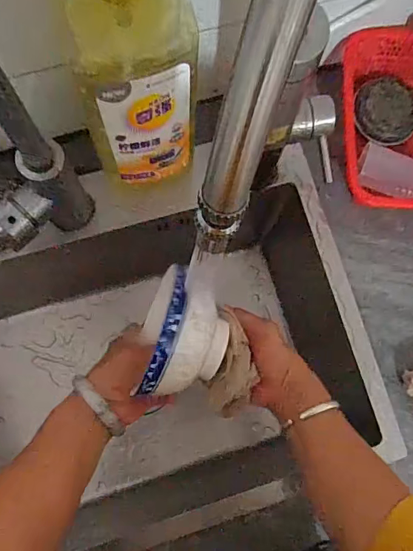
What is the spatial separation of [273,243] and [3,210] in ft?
1.339

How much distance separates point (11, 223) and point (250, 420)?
42.5 centimetres

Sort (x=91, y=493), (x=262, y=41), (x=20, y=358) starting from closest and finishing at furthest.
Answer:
(x=262, y=41), (x=91, y=493), (x=20, y=358)

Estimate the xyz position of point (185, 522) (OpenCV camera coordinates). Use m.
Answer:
(-0.025, 0.279, 0.436)

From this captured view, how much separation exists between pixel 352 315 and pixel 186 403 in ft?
0.965

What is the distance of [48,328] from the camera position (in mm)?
669

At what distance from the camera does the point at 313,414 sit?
38.8 centimetres

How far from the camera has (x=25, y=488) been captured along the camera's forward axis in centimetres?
31.5

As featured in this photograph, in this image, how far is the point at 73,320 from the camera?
0.678 metres

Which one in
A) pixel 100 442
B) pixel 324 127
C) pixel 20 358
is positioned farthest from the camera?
pixel 20 358

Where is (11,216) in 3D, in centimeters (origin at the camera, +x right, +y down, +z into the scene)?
(-18.6, -5.3, 42.0)

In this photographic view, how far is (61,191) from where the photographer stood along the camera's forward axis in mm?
487

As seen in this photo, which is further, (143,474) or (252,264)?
(252,264)

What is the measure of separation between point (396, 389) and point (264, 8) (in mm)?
440

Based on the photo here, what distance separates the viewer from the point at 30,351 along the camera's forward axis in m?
0.659

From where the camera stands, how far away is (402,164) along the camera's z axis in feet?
1.698

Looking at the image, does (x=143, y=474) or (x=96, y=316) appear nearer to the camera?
(x=143, y=474)

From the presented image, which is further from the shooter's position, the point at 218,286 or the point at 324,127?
the point at 218,286

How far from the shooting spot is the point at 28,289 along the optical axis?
0.659 metres

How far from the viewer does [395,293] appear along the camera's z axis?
1.645 ft

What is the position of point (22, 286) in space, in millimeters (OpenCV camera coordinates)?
(-281, 20, 656)

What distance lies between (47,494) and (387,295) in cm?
42.0

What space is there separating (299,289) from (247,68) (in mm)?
542
